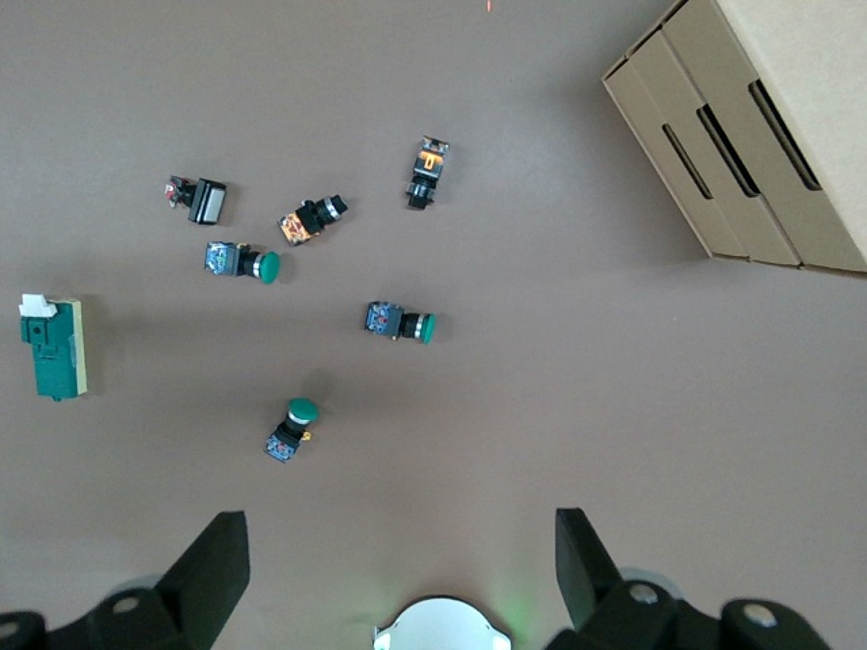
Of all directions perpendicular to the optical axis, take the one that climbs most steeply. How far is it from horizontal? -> About 12 deg.
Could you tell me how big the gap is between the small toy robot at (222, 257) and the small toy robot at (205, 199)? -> About 2.2cm.
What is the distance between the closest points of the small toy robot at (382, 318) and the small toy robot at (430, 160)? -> About 11.1cm.
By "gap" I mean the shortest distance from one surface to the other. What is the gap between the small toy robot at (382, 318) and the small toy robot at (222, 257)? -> About 11.3cm.
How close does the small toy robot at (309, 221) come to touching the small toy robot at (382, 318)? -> About 9.9cm.
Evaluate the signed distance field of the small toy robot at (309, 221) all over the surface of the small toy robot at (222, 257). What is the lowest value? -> About 2.3cm.
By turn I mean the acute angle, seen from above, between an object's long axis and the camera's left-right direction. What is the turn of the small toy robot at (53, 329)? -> About 88 deg.
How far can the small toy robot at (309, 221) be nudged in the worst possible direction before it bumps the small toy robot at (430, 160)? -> About 7.3cm.
